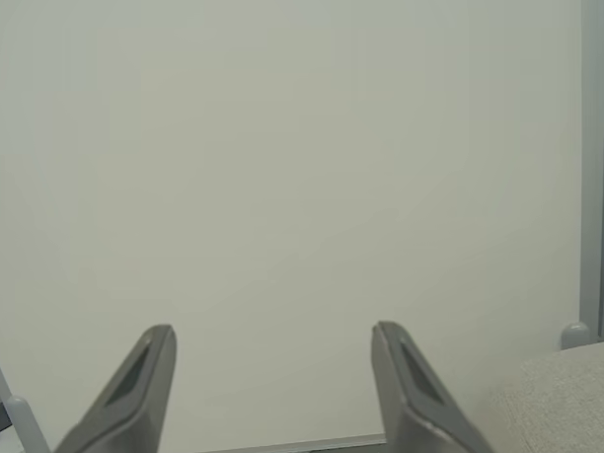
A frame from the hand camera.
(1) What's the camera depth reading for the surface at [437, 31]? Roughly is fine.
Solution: 63 cm
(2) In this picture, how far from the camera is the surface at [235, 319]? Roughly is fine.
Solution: 75 cm
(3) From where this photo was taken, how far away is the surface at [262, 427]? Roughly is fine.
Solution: 80 cm
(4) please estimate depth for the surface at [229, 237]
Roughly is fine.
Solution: 71 cm
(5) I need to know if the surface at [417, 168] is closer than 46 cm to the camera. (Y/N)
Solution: N
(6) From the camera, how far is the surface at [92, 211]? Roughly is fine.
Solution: 70 cm
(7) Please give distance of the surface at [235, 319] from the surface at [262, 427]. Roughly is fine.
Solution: 21 cm
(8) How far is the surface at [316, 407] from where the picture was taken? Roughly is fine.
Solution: 79 cm
